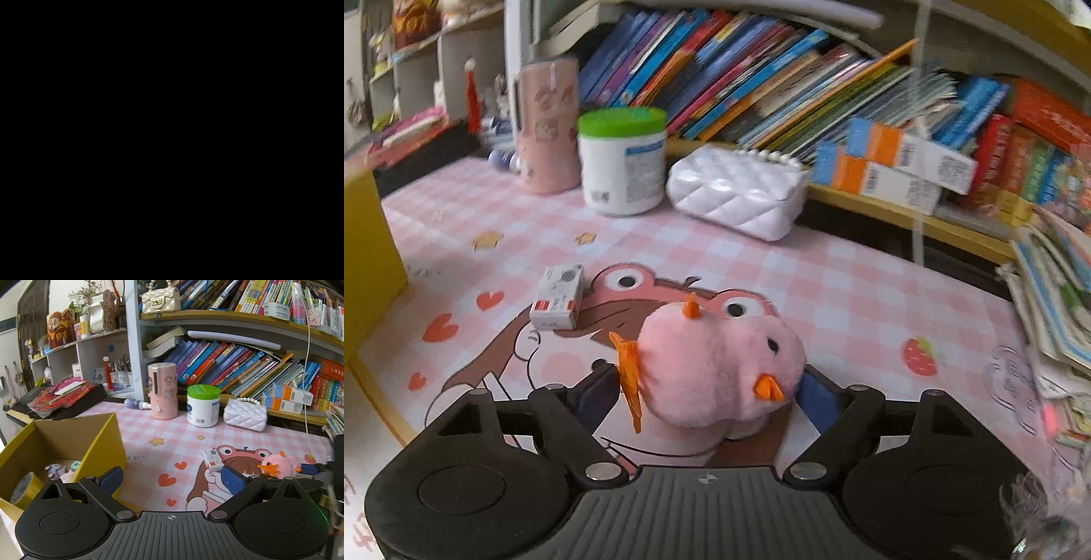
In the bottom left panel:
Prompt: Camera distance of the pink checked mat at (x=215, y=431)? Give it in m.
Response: That's 0.429 m.

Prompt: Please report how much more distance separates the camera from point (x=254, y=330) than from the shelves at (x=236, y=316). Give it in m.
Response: By about 0.072 m.

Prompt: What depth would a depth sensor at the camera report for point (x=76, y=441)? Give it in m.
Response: It's 0.301 m away.

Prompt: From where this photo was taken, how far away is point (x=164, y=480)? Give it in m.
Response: Close to 0.290 m.

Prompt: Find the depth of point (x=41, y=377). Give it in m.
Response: Close to 1.006 m.

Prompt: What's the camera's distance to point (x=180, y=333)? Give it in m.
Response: Maybe 0.487 m.

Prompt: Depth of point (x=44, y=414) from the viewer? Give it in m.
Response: Its depth is about 0.470 m.

